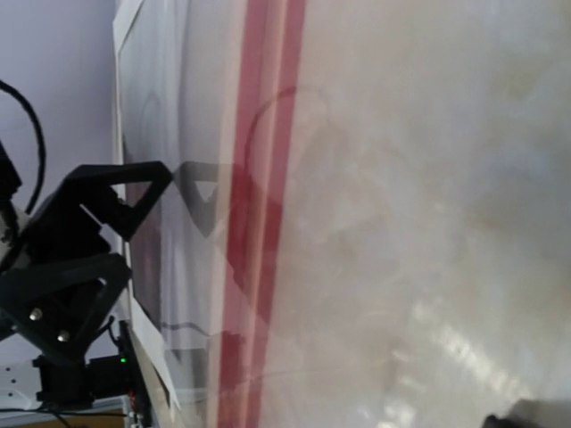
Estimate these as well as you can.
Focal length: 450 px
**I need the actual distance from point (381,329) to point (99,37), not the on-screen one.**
~68.6cm

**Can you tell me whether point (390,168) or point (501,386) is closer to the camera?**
Point (501,386)

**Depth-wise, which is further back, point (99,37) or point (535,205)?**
Point (99,37)

